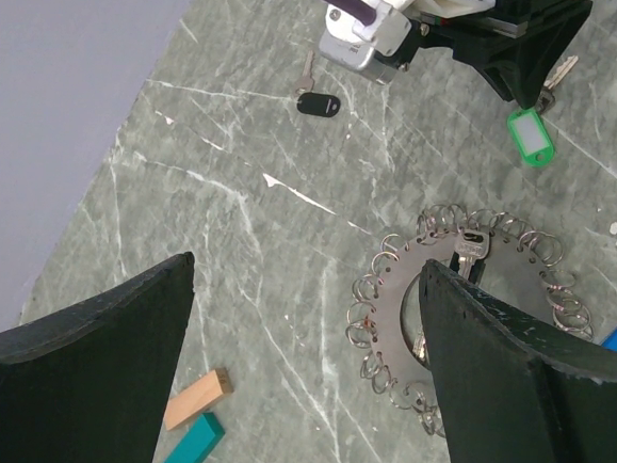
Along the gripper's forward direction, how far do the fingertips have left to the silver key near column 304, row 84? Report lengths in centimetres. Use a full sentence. Measured along the approach axis, the fingertips are short of the silver key near column 304, row 84 by 32.1 centimetres.
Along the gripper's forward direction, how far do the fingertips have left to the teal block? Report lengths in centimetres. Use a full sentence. Measured along the approach axis, the fingertips are short of the teal block by 2.3 centimetres.
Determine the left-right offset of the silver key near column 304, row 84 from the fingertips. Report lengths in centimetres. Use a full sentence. The side offset from the fingertips to the silver key near column 304, row 84 works out to 1.7 centimetres to the left.
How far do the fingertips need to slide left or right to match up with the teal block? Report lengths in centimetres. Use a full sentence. Lining my fingers up with the teal block takes a sideways move of 10.1 centimetres to the left.
